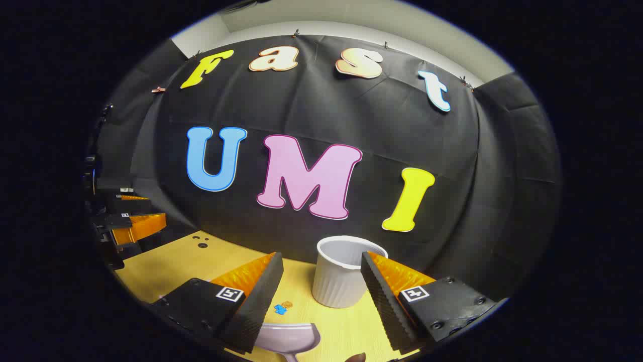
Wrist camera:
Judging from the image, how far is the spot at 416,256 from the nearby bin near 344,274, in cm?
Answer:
53.6
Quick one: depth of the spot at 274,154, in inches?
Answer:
22.4
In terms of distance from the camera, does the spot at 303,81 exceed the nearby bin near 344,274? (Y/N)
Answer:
Y
